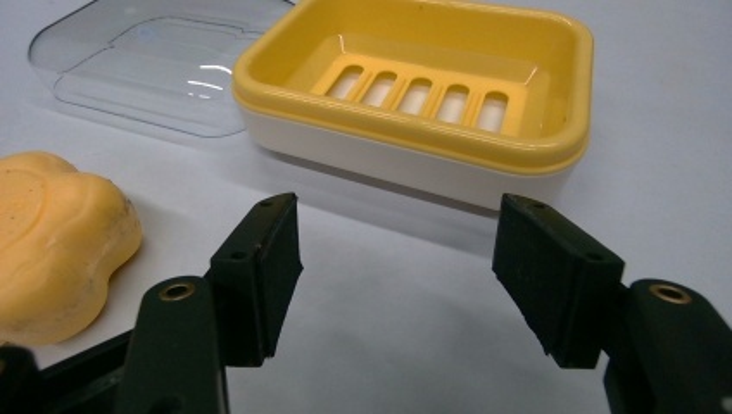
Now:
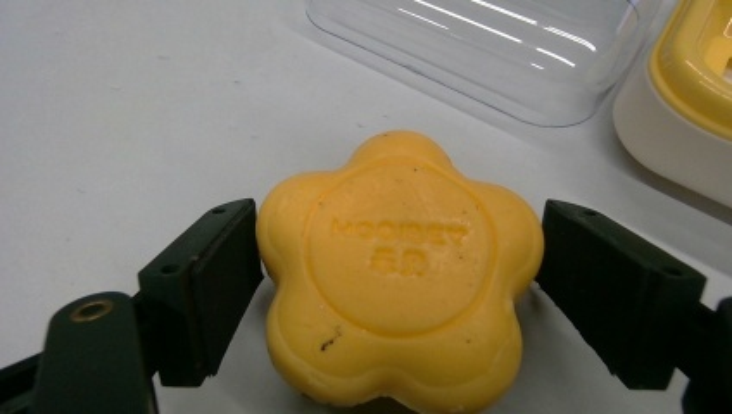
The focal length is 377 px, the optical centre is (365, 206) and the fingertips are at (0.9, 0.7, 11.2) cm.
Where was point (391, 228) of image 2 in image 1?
out of view
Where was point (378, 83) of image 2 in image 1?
[97, 132]
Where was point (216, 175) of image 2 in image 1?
out of view
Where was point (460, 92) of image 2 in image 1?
[159, 126]
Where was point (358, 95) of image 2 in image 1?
[77, 143]
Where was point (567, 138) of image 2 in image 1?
[233, 141]
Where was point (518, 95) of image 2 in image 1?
[202, 119]
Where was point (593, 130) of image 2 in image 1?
[248, 132]
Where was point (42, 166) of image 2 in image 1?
out of view
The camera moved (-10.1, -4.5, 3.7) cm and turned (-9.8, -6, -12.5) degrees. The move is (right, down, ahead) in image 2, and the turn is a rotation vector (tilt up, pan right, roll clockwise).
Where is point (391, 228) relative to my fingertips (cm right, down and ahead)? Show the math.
Match in image 1: out of view, so can't triangulate
Depth ~ 7.5 cm
Right of the camera = (x - centre x) * depth / focal length = (391 - 365) * 7.5 / 377 = 0.5 cm
Down from the camera = (y - centre y) * depth / focal length = (228 - 206) * 7.5 / 377 = 0.4 cm
From the fingertips = (right, down, depth) - fingertips = (0.5, 0.4, 7.5) - (0.9, 0.7, 11.2) = (-0.4, -0.3, -3.7) cm
Would closing now pinch that exact spot? maybe
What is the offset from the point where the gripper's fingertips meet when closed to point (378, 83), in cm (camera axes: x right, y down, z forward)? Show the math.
Match in image 1: (97, 132)
Lens distortion: small
With the camera's turn undone = (97, 132) rotated by (9.8, 6, 12.5) degrees = (167, 16)
Parallax in x = 167 - 378 = -211 px
Pixels from centre = 167 - 365 = -198 px
Depth = (focal length * move right - pixels from centre * move ahead) / parallax = (377 * (-10.1) - (-198) * 3.7) / (-211) = (-3807.7 - (-732.6)) / (-211) = -3075.1 / (-211) = 14.6 cm
Right of the camera = (x - centre x) * depth / focal length = (378 - 365) * 14.6 / 377 = 0.5 cm
Down from the camera = (y - centre y) * depth / focal length = (83 - 206) * 14.6 / 377 = -4.8 cm
From the fingertips = (right, down, depth) - fingertips = (0.5, -4.8, 14.6) - (0.9, 0.7, 11.2) = (-0.4, -5.5, 3.4) cm
Would closing now pinch that exact spot? no
